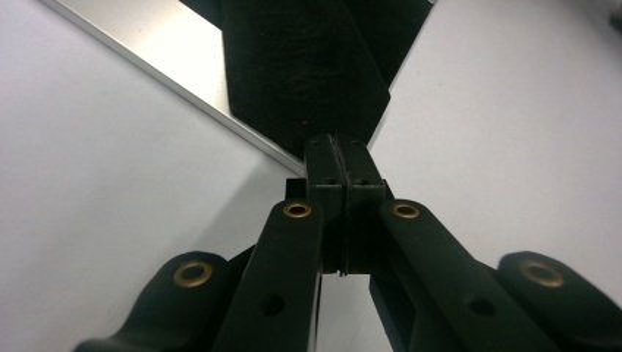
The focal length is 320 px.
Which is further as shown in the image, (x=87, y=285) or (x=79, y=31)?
(x=79, y=31)

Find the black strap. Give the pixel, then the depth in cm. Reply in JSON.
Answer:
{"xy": [299, 66], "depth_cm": 12.0}

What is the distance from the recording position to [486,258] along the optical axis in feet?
0.42

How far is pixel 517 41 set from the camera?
0.20 metres

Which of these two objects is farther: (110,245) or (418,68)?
(418,68)

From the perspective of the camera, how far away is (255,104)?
107 millimetres

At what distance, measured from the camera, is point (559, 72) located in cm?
20.9

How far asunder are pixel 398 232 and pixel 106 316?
0.247 feet

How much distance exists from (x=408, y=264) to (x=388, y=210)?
0.02 metres

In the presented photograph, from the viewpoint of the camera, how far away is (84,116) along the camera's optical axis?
3.80 inches

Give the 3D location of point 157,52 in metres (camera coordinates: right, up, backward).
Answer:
(-0.053, 0.043, -0.111)

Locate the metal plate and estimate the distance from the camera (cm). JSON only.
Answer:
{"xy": [166, 55], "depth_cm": 11.2}

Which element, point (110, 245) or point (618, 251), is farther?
point (618, 251)

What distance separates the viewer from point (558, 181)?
0.16m

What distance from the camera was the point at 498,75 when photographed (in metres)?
0.18

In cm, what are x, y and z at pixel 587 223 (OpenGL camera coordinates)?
(14.1, -2.5, -16.0)

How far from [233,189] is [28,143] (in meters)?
0.06

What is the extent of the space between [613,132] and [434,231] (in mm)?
221

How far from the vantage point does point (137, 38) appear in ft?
0.36
